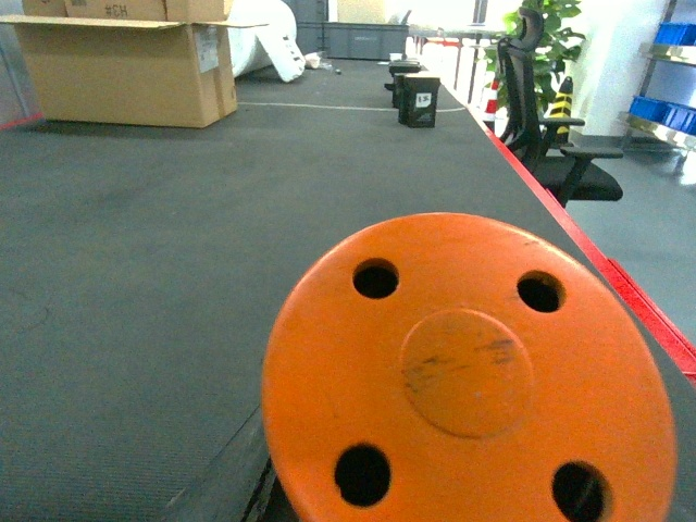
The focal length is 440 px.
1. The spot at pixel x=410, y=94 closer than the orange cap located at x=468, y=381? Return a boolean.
false
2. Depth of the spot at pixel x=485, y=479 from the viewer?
around 0.063 m
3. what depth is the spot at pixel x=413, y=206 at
around 0.753 m
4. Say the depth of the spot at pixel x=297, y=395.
around 0.071 m
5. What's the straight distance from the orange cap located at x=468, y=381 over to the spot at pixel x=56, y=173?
around 0.999 m
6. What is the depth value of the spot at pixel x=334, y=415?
around 0.069 m
